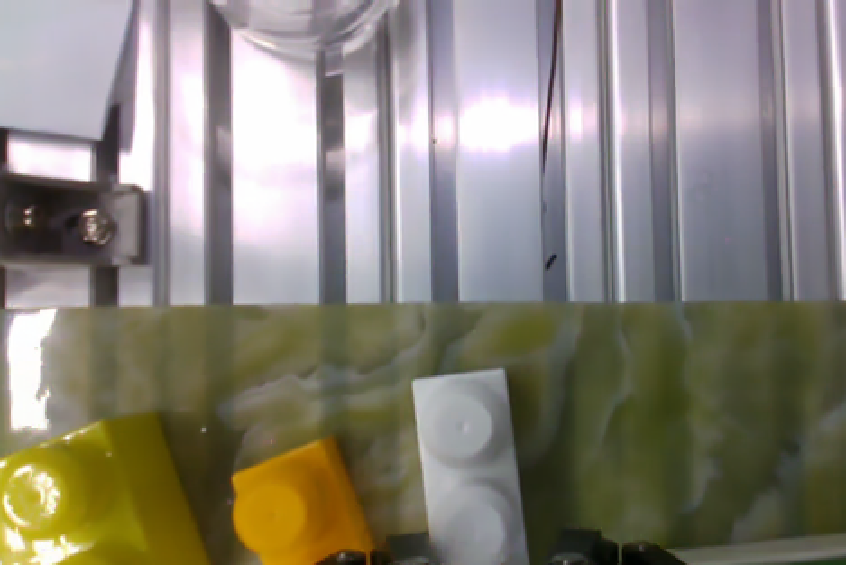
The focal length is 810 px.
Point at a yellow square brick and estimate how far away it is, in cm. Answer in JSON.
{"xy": [71, 531], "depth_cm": 23.3}
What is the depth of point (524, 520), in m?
0.283
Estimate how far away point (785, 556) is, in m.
0.263
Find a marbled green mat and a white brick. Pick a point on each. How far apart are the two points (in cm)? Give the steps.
Marbled green mat: pixel (790, 425), depth ≈ 28.5 cm
White brick: pixel (471, 464), depth ≈ 25.2 cm
Gap in the image plane ≈ 11.0 cm
Depth gap = 28.5 - 25.2 = 3.3 cm
Distance = √(gap in the image plane² + depth gap²) = √(11.0² + 3.3²) = 11.5 cm
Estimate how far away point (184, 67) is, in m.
0.291
